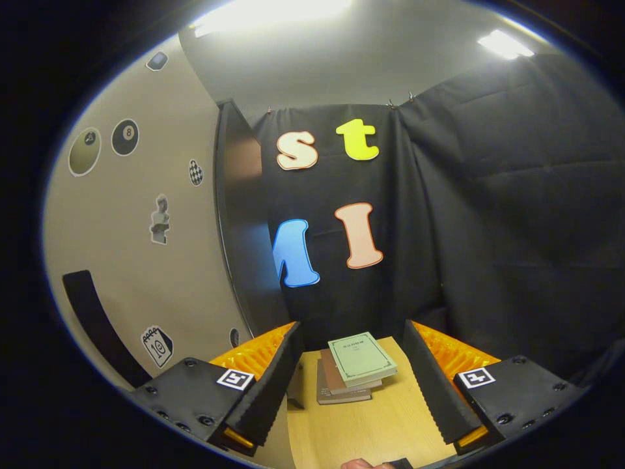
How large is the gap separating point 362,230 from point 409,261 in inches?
10.29

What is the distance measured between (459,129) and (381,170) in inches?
16.97

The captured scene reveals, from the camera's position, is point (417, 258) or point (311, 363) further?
point (417, 258)

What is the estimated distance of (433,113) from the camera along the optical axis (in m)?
0.662

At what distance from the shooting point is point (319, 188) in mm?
900

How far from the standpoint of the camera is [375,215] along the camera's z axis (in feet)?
2.908

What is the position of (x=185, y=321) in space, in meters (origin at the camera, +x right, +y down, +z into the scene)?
(-0.167, 0.118, 0.205)

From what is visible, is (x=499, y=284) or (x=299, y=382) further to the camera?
(x=299, y=382)

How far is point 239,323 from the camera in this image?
0.346 m

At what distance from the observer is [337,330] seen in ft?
2.799

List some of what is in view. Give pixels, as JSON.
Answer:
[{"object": "dark handle", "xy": [97, 326]}, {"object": "open cabinet door", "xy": [129, 234]}, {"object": "wooden table", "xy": [377, 423]}]

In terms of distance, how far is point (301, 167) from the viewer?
2.962 feet

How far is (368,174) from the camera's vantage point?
901mm

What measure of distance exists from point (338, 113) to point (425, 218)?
763 mm

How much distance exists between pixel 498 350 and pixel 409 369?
349mm

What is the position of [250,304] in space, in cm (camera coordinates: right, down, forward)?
(-12.9, 15.5, 38.4)

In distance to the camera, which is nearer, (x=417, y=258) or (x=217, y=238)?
(x=217, y=238)

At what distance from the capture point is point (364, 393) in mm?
447
